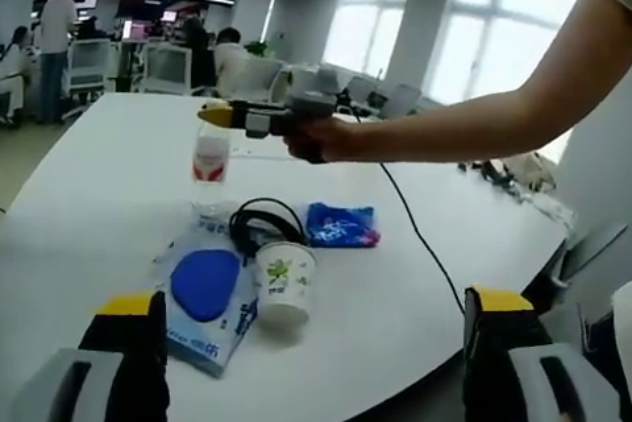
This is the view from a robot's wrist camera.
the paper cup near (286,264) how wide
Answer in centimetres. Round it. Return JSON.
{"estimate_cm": 5}
